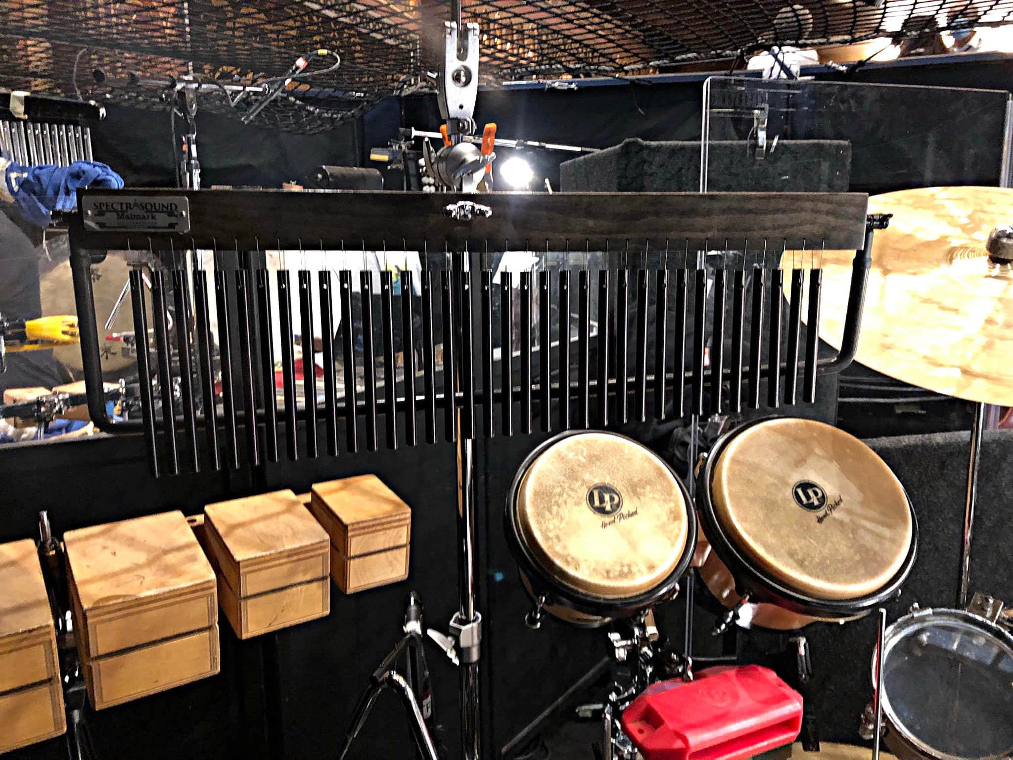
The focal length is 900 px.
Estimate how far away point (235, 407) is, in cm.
83.5
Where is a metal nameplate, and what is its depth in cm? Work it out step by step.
Pixel: (137, 213)
Edges: (83, 212), (188, 214)
Apparent span = √((188 - 83)² + (214 - 212)²) = 105 px
Real span ≈ 8.7 cm
Depth = focal length · real span / apparent span = 900 · 8.7 / 105 = 74.6 cm
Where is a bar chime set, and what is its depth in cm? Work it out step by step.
Pixel: (467, 344)
Edges: (84, 350), (856, 319)
Apparent span = √((856 - 84)² + (350 - 319)²) = 773 px
Real span ≈ 76.1 cm
Depth = focal length · real span / apparent span = 900 · 76.1 / 773 = 88.6 cm
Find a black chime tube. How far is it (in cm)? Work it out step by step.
Pixel: (146, 372)
Edges: (132, 268), (160, 473)
Apparent span = √((160 - 132)² + (473 - 268)²) = 207 px
Real span ≈ 17.9 cm
Depth = focal length · real span / apparent span = 900 · 17.9 / 207 = 77.8 cm
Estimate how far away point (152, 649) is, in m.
0.862
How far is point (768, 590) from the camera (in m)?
0.934
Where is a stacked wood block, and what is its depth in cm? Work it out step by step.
Pixel: (141, 607)
Edges: (135, 520), (149, 692)
Apparent span = √((149 - 135)² + (692 - 520)²) = 173 px
Real span ≈ 16.6 cm
Depth = focal length · real span / apparent span = 900 · 16.6 / 173 = 86.4 cm
